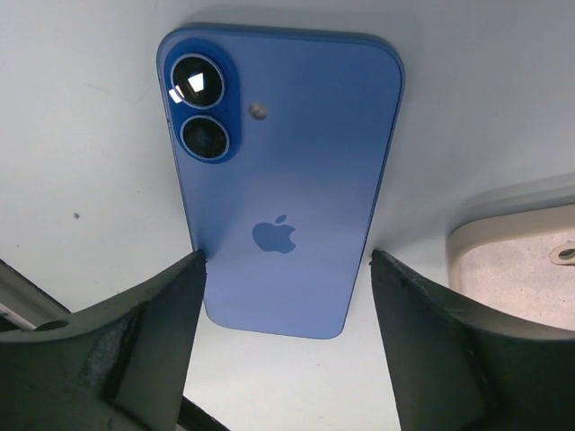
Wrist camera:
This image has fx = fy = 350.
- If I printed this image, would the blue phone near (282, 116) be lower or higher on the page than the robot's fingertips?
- Higher
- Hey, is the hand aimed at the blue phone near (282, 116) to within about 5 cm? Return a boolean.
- False
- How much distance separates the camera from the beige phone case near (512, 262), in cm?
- 13.9 cm
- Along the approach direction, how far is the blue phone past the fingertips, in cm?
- 1.0 cm
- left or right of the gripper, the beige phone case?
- Right
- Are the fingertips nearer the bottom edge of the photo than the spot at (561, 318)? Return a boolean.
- False
